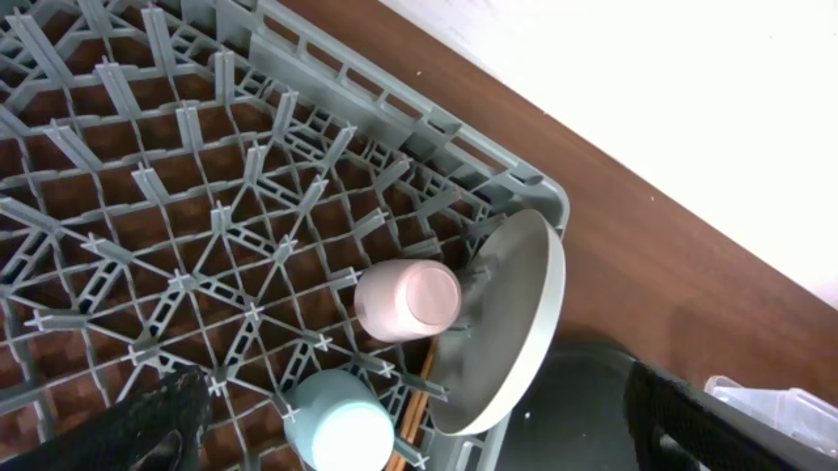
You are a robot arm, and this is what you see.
### Camera distance of the pink cup?
A: 32.2 centimetres B: 62.9 centimetres C: 16.5 centimetres D: 122.9 centimetres
A

### Tell me the sideways distance I'd have to cover to line up with the pink cup. [centimetres]
Left by 0.8 centimetres

